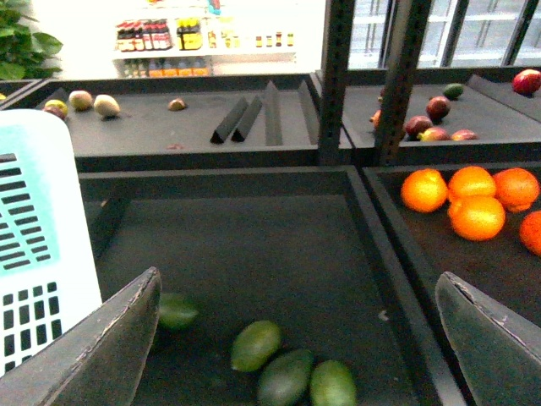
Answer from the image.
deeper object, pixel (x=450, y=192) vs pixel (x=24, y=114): pixel (x=450, y=192)
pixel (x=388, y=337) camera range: 53 centimetres
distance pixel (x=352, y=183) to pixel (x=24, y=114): 63 centimetres
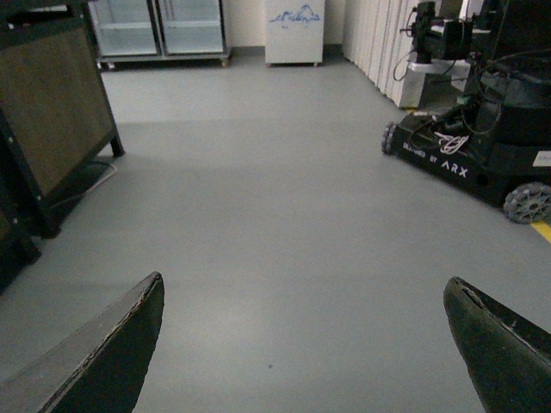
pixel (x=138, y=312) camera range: 8 centimetres
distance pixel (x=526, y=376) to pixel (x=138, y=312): 9 centimetres
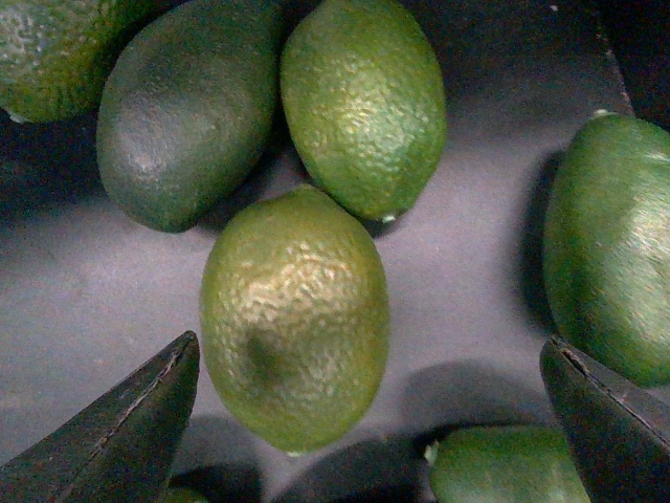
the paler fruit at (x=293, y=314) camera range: 12 centimetres
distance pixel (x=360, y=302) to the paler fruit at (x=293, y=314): 2 centimetres
